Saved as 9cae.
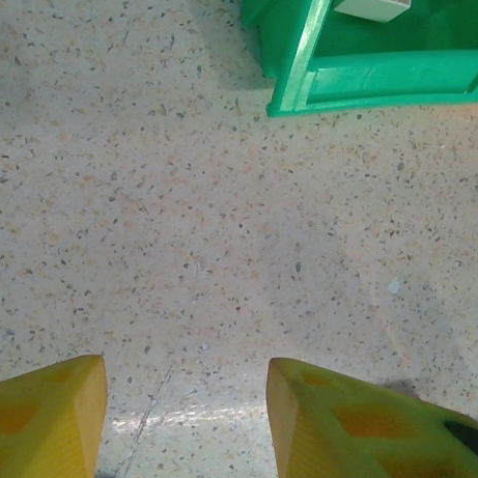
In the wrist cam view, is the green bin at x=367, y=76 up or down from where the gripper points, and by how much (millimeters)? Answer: 53 mm up
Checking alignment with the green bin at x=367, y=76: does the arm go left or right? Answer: right
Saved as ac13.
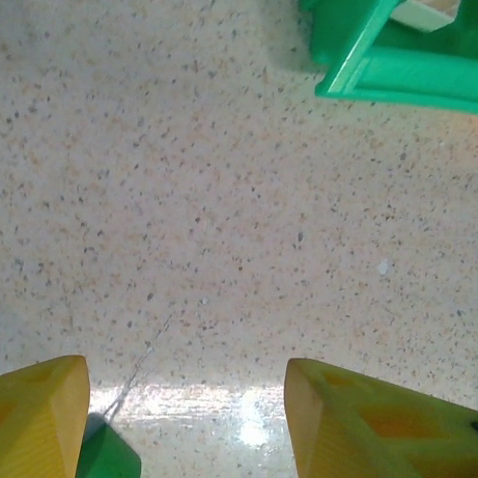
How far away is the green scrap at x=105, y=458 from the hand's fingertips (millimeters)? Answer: 150 mm
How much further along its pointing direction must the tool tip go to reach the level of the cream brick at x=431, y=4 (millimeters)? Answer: 183 mm
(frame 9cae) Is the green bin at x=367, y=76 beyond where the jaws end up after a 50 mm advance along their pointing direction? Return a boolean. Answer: true
